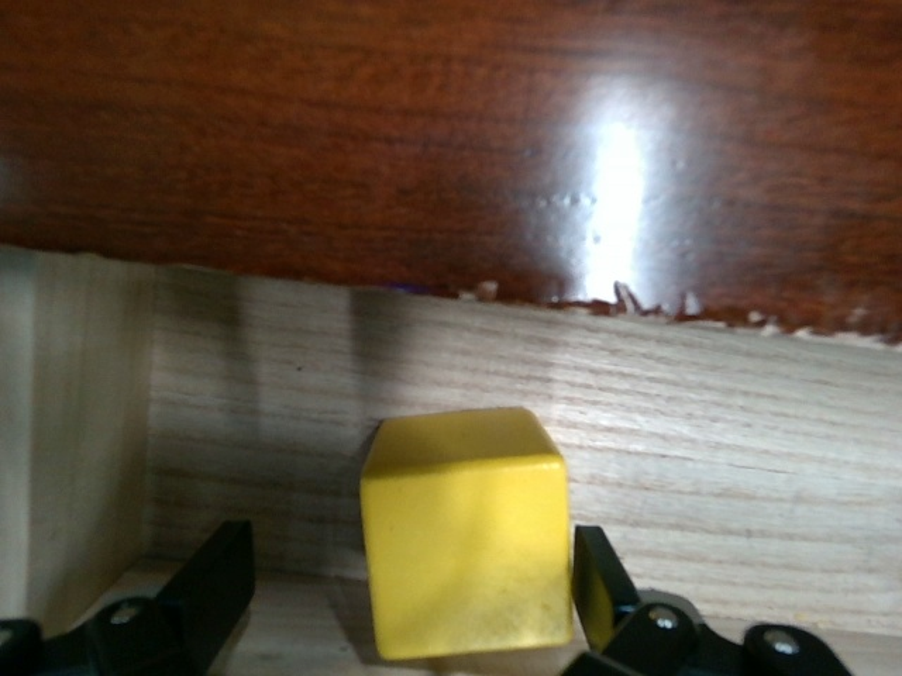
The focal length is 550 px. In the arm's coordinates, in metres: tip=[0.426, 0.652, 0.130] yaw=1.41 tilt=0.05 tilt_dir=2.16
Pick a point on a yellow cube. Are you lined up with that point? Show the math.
Yellow cube: pixel (461, 489)
Where the gripper would land: (418, 538)
Gap right in the picture: about 0.011 m
Gap up in the picture: about 0.027 m
Picture right, in the arm's axes = (cos(yaw), sin(yaw)) = (cos(1.41), sin(1.41)) = (0.160, 0.987)
Picture up, in the arm's axes = (-sin(yaw), cos(yaw)) = (-0.987, 0.160)
Move = gap right * picture right + gap up * picture up = 0.011 * (0.160, 0.987) + 0.027 * (-0.987, 0.160) = (-0.025, 0.015) m
Target = tip + move = (0.426, 0.652) + (-0.025, 0.015) = (0.401, 0.667) m
Distance to move = sqrt((-0.025)^2 + 0.015^2) = 0.029 m
Lined up (within 0.02 m)? 0.029 >= 0.02, so no
